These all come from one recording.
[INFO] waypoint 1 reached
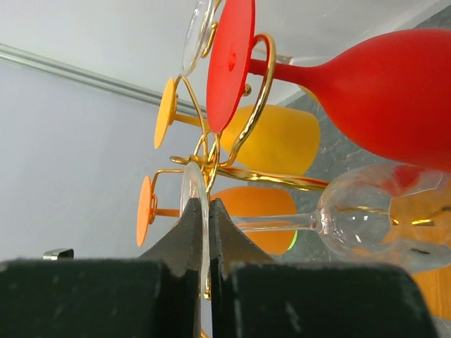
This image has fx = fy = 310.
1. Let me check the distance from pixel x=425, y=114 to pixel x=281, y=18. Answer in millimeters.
443 mm.
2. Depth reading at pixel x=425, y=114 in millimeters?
162 mm.
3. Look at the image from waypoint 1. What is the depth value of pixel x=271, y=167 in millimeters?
333 mm.
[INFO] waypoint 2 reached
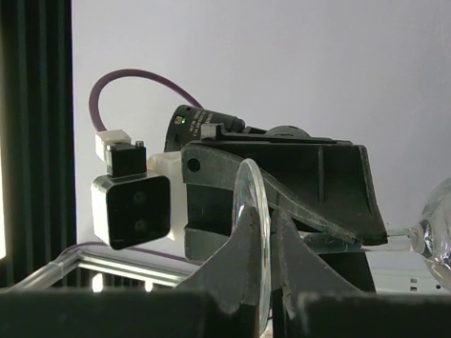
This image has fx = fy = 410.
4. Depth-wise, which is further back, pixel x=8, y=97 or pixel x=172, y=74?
Pixel x=8, y=97.
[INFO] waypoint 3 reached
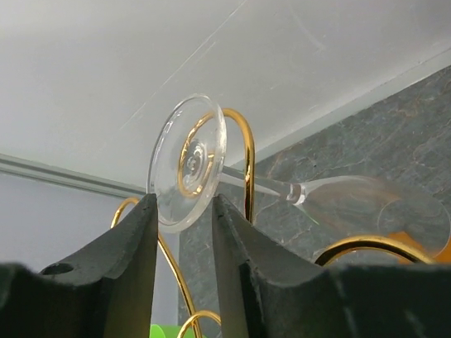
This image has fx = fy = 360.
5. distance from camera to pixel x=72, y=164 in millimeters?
722 mm.
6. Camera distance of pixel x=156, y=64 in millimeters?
465 mm.
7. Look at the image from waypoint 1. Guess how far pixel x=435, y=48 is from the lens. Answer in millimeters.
164 mm.
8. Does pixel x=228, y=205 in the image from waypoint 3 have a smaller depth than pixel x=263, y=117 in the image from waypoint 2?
Yes.
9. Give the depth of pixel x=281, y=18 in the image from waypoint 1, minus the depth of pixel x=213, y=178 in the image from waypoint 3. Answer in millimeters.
381 mm.
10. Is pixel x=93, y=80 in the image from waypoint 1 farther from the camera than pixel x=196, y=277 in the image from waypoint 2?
Yes.
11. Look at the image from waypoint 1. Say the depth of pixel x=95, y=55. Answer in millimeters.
713 mm.
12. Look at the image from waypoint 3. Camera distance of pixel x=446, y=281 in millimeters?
36 mm.
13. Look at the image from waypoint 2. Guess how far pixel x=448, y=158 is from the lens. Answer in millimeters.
737 mm.
